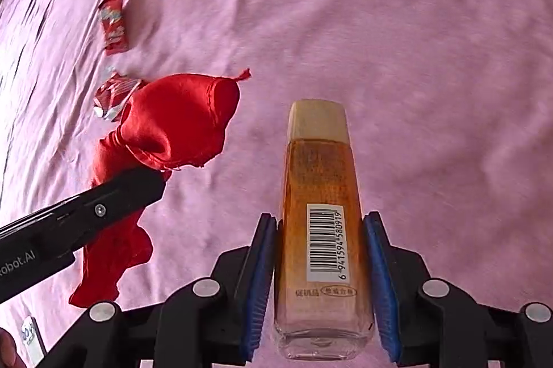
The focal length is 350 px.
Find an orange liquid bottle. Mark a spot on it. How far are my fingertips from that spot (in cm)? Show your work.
Where the fingertips would meet: at (320, 232), depth: about 12.9 cm
Orange liquid bottle: at (324, 314), depth: about 8.9 cm
Ahead = object depth - fingertip depth = 8.9 - 12.9 = -4.0 cm
Right of the fingertips: about 0.1 cm
Down from the fingertips: about 1.4 cm
Total distance = sqrt(ahead^2 + right^2 + down^2) = sqrt((-4.0)^2 + 0.1^2 + 1.4^2) = 4.2 cm
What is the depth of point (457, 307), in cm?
7.1
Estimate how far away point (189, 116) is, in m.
0.129
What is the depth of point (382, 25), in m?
0.267
